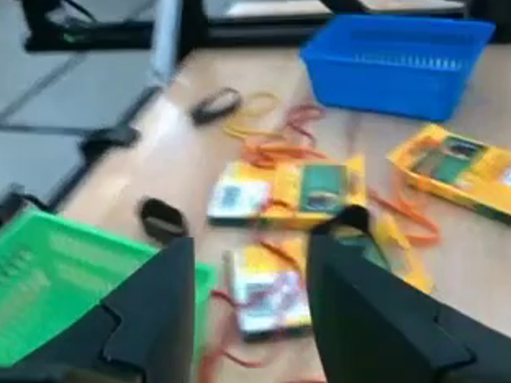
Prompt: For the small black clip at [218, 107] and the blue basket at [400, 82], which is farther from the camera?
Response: the small black clip

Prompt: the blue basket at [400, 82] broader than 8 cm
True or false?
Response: true

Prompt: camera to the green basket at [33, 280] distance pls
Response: about 35.4 cm

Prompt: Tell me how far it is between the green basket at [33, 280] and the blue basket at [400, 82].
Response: about 34.8 cm

